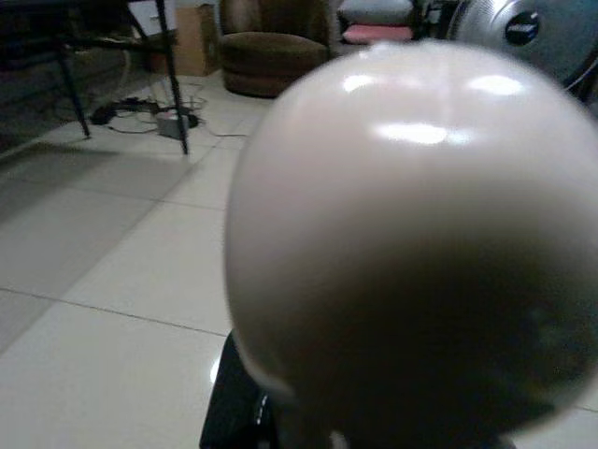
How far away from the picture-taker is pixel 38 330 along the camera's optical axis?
867 millimetres

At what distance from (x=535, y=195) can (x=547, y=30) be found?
1279 mm

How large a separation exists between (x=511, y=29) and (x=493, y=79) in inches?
49.06

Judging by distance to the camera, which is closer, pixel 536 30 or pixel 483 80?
pixel 483 80

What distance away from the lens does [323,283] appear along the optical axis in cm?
6.7

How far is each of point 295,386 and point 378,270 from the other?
3.5 centimetres

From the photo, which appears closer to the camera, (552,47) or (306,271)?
(306,271)

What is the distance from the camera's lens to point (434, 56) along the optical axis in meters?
0.078

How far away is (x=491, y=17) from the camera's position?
1076 millimetres

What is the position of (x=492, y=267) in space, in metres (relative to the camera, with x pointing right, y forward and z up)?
(0.031, 0.061, -0.007)

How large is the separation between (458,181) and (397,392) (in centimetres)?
4.0

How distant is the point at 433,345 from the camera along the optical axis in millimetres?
65

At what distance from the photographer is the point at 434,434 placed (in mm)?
77

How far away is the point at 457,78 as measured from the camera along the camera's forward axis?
2.84 inches

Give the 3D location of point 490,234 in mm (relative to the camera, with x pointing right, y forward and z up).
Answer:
(30, 60, -1)

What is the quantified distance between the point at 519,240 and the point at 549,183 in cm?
1.2

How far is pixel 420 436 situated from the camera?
0.253ft

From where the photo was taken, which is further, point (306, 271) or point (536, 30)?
point (536, 30)

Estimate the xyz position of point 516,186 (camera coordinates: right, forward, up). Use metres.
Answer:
(0.035, 0.062, 0.007)

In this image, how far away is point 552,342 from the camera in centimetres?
6.8

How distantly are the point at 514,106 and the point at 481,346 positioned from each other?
0.043m
